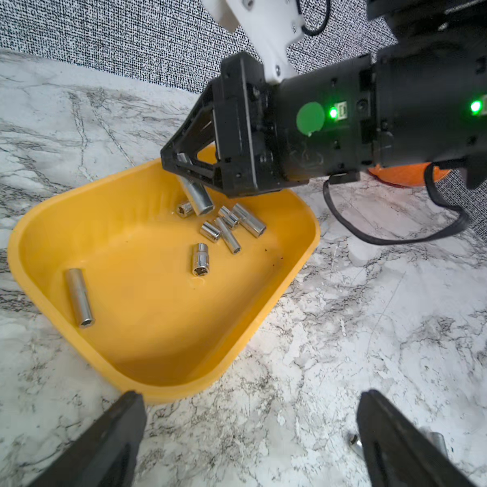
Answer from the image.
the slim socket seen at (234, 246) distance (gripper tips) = 198 millimeters
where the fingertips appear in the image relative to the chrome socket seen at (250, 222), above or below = below
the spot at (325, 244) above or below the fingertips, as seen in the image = above
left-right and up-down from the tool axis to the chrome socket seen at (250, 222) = 5 millimeters right, 29 millimeters down
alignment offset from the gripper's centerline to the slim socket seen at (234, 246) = 12 millimeters left, 40 millimeters down
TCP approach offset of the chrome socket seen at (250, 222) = 226 millimeters
